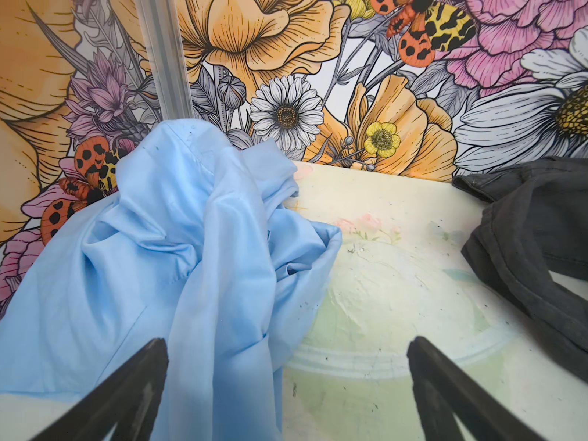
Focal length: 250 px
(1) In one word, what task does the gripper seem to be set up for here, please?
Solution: Folding
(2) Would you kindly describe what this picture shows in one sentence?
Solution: A crumpled light blue cloth and a dark grey fabric item lie on a pale patterned surface in front of a colourful floral backdrop, with two dark gripper fingers at the bottom edge.
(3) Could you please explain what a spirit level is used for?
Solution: A spirit level is used to check whether a surface is perfectly horizontal or vertical.
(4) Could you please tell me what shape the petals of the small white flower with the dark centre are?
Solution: The petals are long and narrow with rounded tips.
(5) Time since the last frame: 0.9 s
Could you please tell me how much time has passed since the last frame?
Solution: It has been 0.9 s since the last frame.
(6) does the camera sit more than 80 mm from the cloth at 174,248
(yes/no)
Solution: Yes
